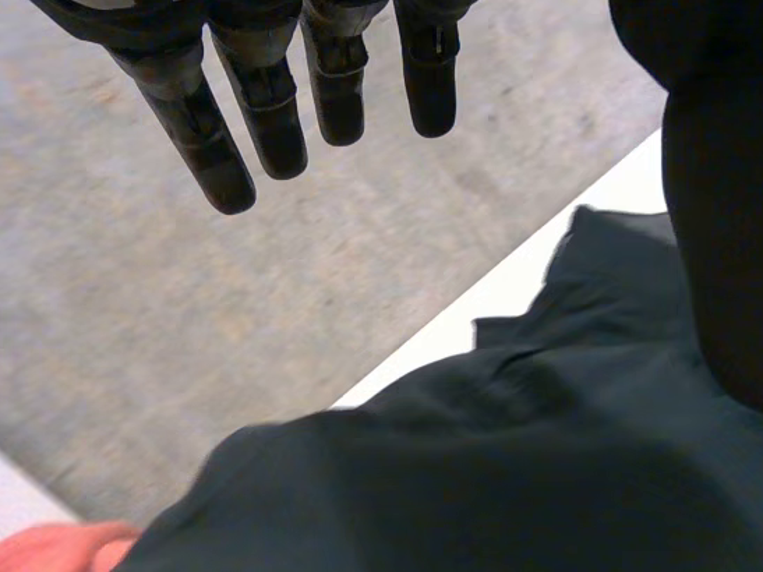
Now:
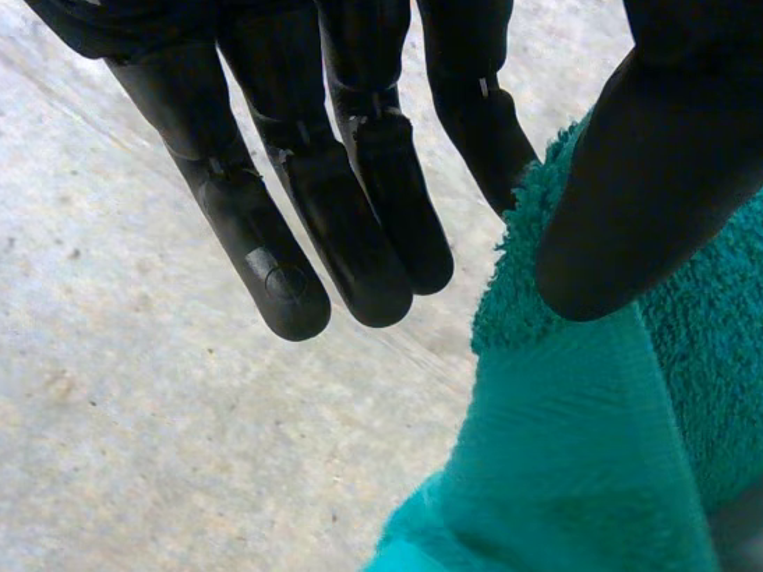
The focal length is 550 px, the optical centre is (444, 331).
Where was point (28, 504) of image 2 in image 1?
[56, 195]
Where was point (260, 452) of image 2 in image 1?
[277, 221]
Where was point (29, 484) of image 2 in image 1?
[61, 177]
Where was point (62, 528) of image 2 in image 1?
[84, 227]
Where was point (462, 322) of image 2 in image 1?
[493, 167]
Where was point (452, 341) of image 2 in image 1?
[478, 180]
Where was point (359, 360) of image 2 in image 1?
[390, 168]
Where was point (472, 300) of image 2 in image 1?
[509, 149]
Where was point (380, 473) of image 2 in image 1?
[379, 277]
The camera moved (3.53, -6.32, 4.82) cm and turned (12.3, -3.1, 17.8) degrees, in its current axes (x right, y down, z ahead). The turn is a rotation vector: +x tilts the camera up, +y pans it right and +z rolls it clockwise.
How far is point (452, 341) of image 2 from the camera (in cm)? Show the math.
In image 1: (478, 180)
Lens distortion: small
With the camera's turn undone = (478, 180) rotated by (-12.3, 3.1, -17.8) degrees = (477, 292)
Parallax in y = 292 − 341 = -49 px
Pixels from centre = 292 − 331 = -39 px
Depth = (focal length × move down − pixels from centre × move ahead) / parallax = (550 × (-6.32) − (-39) × 4.82) / (-49) = (-3476 − (-187.98)) / (-49) = -3288.02 / (-49) = 67.1 cm
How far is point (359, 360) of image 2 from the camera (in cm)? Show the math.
In image 1: (390, 168)
Lens distortion: small
With the camera's turn undone = (390, 168) rotated by (-12.3, 3.1, -17.8) degrees = (393, 308)
Parallax in y = 308 − 360 = -52 px
Pixels from centre = 308 − 331 = -23 px
Depth = (focal length × move down − pixels from centre × move ahead) / parallax = (550 × (-6.32) − (-23) × 4.82) / (-52) = (-3476 − (-110.86)) / (-52) = -3365.14 / (-52) = 64.7 cm
